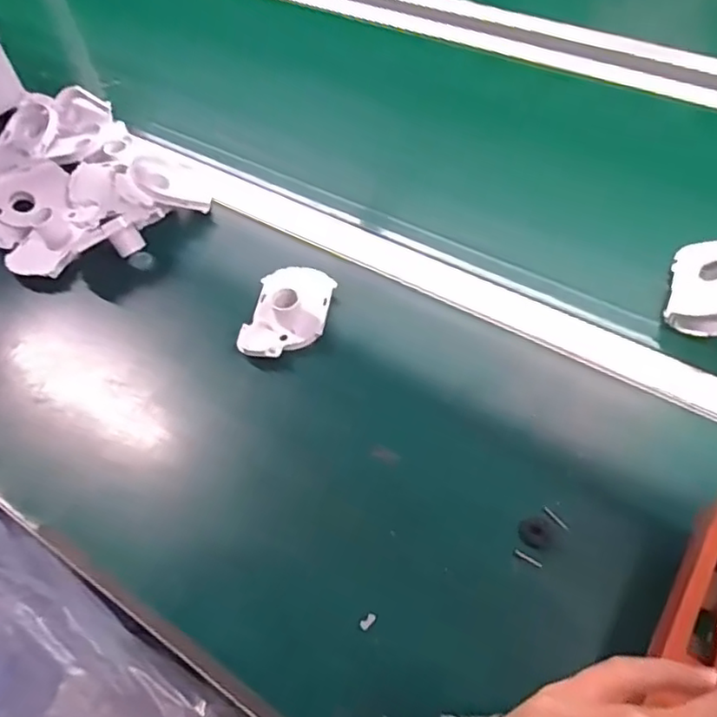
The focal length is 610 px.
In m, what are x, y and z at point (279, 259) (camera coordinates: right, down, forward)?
(-0.075, -0.096, 0.588)

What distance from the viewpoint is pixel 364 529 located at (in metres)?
0.451

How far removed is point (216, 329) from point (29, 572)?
0.227 m

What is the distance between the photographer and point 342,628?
0.408 m

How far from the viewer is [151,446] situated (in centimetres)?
49.1

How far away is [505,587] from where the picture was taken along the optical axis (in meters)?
0.411

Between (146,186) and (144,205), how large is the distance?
4.3 centimetres

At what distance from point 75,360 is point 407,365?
0.960 feet

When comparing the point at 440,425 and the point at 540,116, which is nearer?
the point at 440,425

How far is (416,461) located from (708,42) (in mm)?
1073

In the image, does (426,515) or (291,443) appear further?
(291,443)

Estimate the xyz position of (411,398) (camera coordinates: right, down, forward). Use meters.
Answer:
(0.044, 0.033, 0.502)

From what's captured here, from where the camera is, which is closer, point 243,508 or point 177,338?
point 243,508

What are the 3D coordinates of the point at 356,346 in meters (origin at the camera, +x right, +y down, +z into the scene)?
(-0.001, -0.010, 0.534)

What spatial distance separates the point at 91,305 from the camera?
0.586 m

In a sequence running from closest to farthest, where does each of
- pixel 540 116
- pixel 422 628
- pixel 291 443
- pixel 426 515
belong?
1. pixel 422 628
2. pixel 426 515
3. pixel 291 443
4. pixel 540 116

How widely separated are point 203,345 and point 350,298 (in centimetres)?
13.6

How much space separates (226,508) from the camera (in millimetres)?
472

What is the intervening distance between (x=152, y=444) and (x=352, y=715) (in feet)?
0.807

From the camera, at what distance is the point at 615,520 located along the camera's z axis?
42.8cm

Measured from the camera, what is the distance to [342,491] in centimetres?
47.1

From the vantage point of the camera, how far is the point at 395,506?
0.457 m

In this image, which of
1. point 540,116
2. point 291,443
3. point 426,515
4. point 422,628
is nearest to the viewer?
point 422,628
